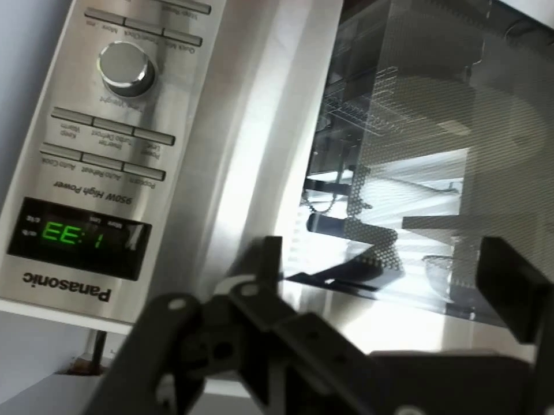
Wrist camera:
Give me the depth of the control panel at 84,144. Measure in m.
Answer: Estimated at 0.238 m.
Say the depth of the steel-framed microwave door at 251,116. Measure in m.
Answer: That's 0.247 m.
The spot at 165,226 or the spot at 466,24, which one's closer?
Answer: I'd say the spot at 165,226.
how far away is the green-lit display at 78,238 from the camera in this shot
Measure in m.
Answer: It's about 0.232 m away.
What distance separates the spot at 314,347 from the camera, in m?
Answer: That's 0.089 m.
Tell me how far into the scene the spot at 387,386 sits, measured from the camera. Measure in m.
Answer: I'd say 0.074 m.
